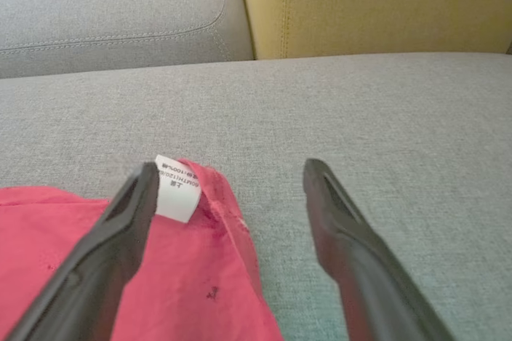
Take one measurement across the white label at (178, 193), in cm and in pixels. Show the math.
Actual span ≈ 2.9 cm
Endpoints: (177, 161), (179, 222)
Span in the image = √((179 - 177)² + (222 - 161)²) = 61 px
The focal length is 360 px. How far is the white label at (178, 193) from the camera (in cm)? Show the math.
Depth = focal length × actual span / span in the image = 360 × 2.9 / 61 = 17.1 cm
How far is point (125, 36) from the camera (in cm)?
45.1
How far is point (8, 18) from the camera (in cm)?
47.1
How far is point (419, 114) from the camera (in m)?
0.242
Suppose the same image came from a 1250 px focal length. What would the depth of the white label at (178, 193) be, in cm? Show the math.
Depth = focal length × actual span / span in the image = 1250 × 2.9 / 61 = 59.4 cm
